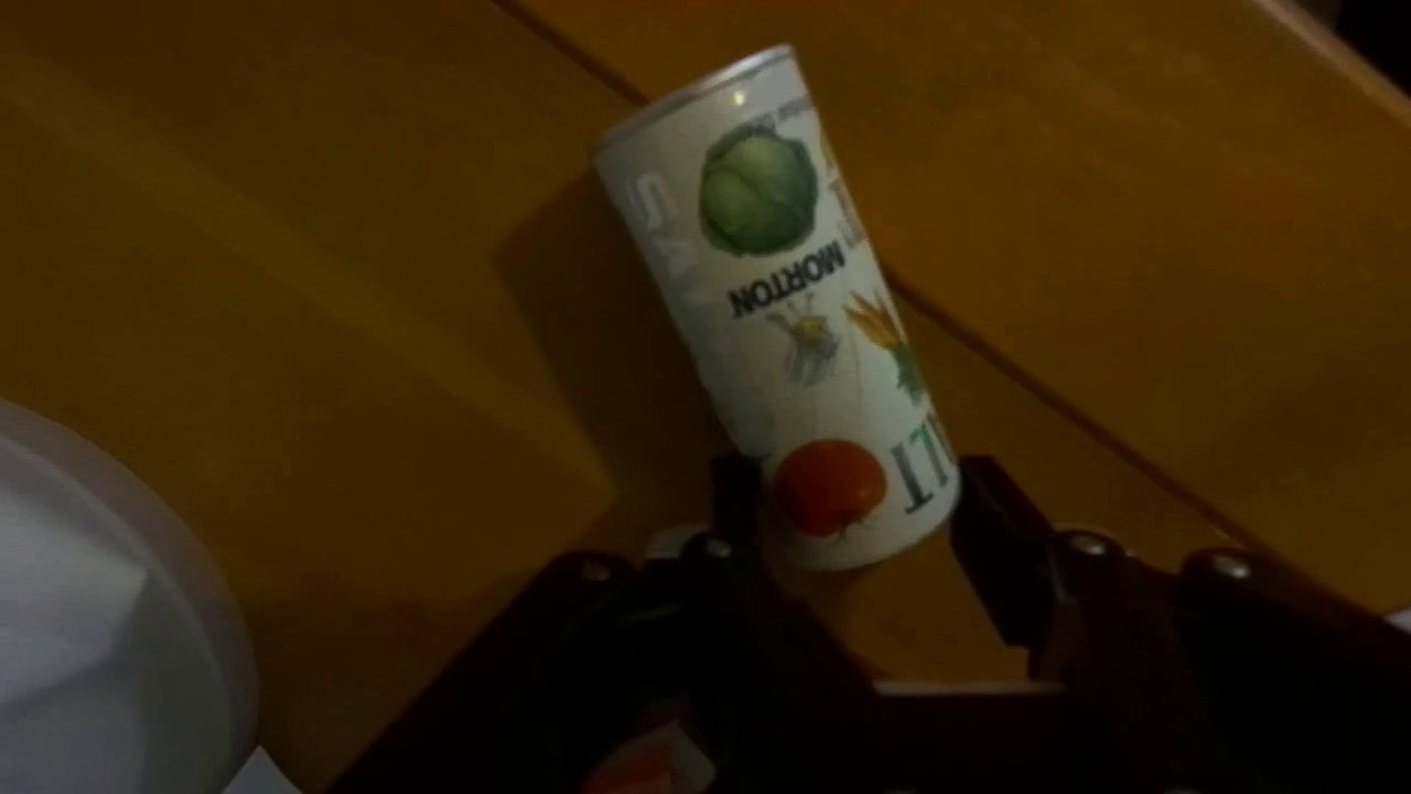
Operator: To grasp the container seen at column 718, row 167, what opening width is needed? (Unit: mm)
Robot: Close to 37mm.
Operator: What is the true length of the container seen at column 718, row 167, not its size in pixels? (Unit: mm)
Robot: Roughly 90mm at its longest.
